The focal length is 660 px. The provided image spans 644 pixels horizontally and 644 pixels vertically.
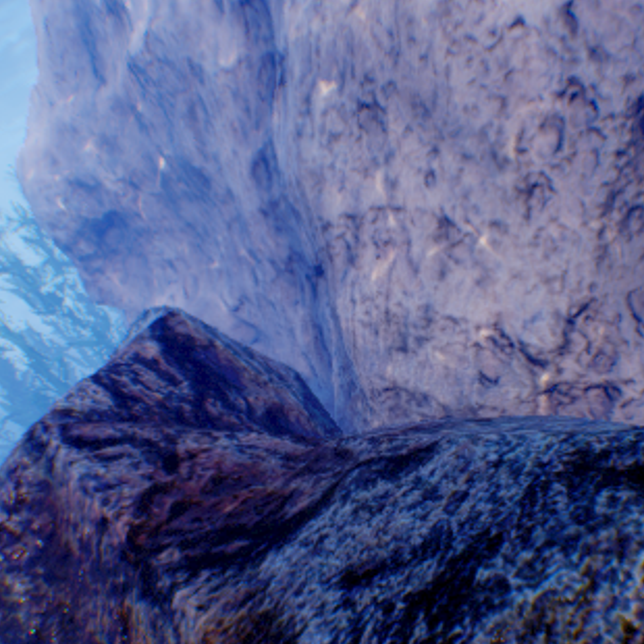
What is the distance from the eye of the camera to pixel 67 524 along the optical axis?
2775 mm

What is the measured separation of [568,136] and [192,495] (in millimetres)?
3623

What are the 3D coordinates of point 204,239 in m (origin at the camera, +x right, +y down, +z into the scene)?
(-1.61, -1.11, 9.74)

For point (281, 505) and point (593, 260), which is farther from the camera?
point (593, 260)

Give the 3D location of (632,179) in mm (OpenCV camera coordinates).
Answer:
(2228, -1001, 4684)

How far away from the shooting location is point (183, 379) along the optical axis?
157 inches

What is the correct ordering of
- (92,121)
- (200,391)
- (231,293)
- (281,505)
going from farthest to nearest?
(92,121) > (231,293) > (200,391) > (281,505)

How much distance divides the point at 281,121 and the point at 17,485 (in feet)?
15.8

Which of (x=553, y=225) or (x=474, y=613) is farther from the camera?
(x=553, y=225)

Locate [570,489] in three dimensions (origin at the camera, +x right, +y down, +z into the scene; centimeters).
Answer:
(65, 44, 164)

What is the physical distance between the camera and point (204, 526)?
98.7 inches

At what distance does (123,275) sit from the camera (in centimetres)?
1100

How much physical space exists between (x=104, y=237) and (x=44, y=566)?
865 cm

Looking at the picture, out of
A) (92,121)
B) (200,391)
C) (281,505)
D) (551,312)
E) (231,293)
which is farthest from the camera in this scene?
(92,121)

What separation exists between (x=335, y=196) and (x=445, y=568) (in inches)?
172

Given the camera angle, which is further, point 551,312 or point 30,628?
point 551,312

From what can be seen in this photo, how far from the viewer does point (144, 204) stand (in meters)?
10.2

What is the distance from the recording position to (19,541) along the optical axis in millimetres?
2772

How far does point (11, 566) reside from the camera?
272cm

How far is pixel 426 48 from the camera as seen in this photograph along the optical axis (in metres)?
5.05

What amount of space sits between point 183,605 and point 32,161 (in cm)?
1007

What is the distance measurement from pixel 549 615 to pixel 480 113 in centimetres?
436

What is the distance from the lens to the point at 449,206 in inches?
201
